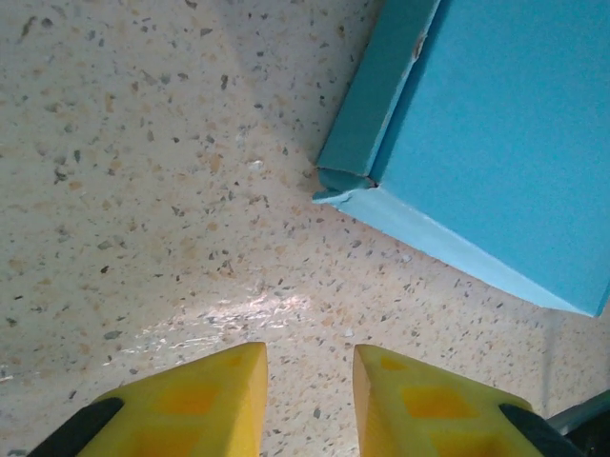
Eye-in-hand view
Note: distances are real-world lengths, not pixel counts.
* **est. distance pixel (385, 124) to pixel (476, 355):** 15.7 centimetres
* **nearer of pixel (441, 121) and pixel (476, 355):** pixel (441, 121)
* **Euclidean distance pixel (145, 17) to pixel (549, 197):** 16.7 centimetres
